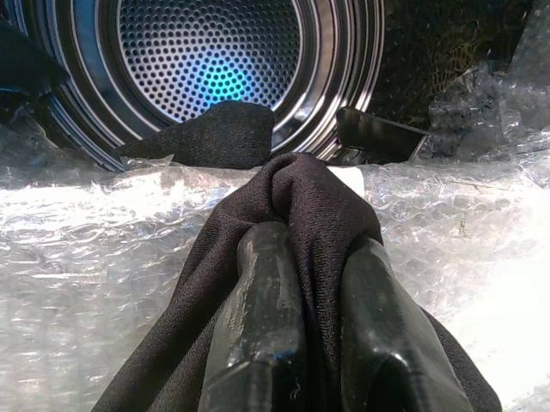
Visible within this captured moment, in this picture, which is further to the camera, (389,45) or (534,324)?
(389,45)

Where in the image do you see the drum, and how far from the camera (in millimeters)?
(216, 59), 655 millimeters

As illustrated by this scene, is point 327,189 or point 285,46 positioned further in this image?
point 285,46

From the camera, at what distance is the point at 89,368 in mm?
118

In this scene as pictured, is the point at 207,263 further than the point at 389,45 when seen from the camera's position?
No

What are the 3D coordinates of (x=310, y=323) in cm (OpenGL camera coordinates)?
(0.6, -2.3, -6.7)

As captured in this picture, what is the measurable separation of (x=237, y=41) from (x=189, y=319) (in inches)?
26.00

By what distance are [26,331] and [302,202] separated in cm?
10.0

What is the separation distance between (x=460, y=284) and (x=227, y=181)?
107 mm

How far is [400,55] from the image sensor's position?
58.3 cm

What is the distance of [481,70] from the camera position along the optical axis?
0.225 metres

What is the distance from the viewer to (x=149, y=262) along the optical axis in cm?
11.7

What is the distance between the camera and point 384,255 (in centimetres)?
7.7

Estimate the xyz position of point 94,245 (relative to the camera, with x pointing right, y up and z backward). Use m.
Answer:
(-0.059, -0.013, -0.113)

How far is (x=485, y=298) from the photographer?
154 mm

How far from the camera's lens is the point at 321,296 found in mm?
68

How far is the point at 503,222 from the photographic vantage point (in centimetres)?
14.7

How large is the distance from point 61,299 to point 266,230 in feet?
0.251
